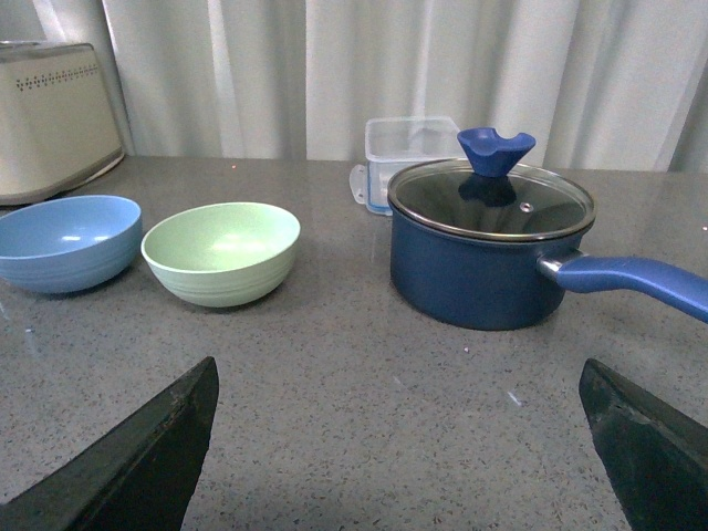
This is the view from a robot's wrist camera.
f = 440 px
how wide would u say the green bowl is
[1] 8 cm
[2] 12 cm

2

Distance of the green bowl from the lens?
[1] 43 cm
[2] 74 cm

1

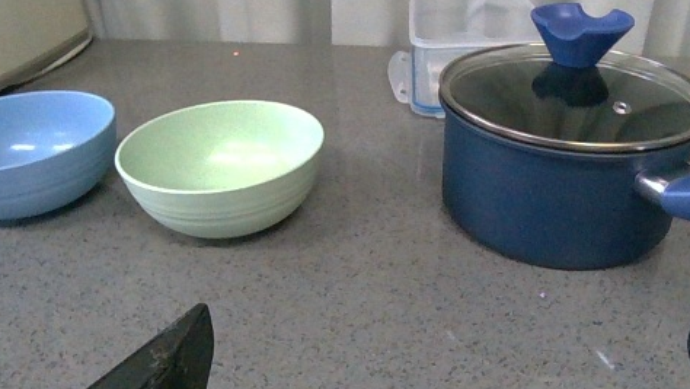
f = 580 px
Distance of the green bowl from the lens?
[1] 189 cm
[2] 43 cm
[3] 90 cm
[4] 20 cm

2

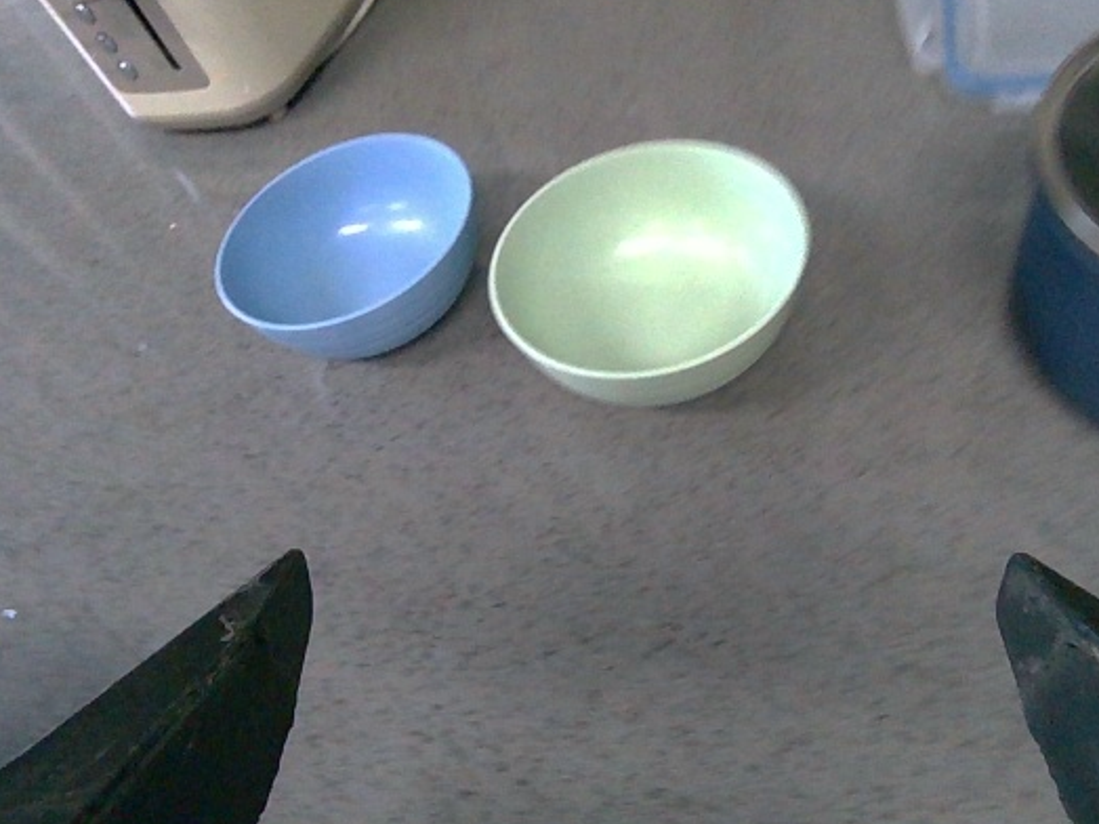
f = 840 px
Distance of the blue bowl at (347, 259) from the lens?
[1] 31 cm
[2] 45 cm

2

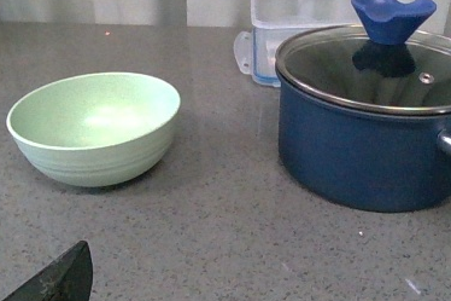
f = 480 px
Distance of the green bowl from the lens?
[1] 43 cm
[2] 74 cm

1

